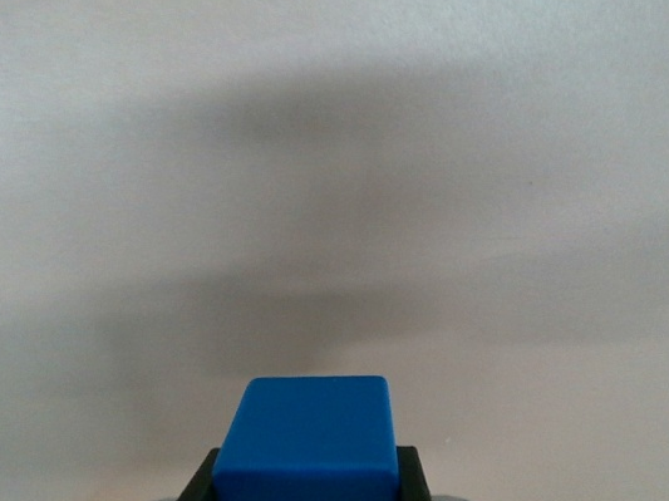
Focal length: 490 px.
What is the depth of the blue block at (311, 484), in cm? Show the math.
True size ≈ 5.0 cm
Edge pixels: (212, 484), (399, 484)
Size in the image = 399 − 212 = 187 px
Depth = focal length × true size / size in the image = 490 × 5.0 / 187 = 13.1 cm
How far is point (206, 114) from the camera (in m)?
0.24
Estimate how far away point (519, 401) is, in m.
0.30
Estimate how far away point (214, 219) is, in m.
0.27
